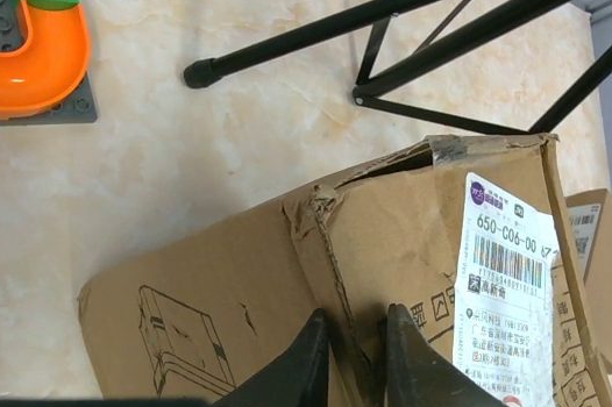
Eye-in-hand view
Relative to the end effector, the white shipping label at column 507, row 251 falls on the right.
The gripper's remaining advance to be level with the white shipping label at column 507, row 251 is 0.04 meters.
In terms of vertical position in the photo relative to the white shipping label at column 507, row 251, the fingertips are further down.
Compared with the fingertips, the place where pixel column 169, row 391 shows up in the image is lower.
